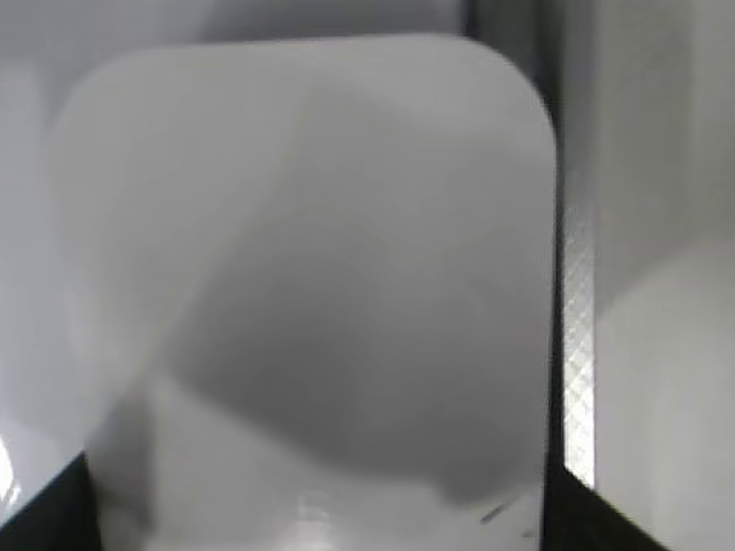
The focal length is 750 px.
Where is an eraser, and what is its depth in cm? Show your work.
Pixel: (321, 306)
Opposite edges: (133, 380), (547, 380)
Size in pixels = 547 − 133 = 414 px
True size ≈ 5.2 cm
Depth = focal length × true size ÷ size in pixels = 750 × 5.2 ÷ 414 = 9.4 cm
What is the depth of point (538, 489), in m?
0.099
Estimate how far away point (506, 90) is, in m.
0.085
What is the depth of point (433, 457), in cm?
9.5
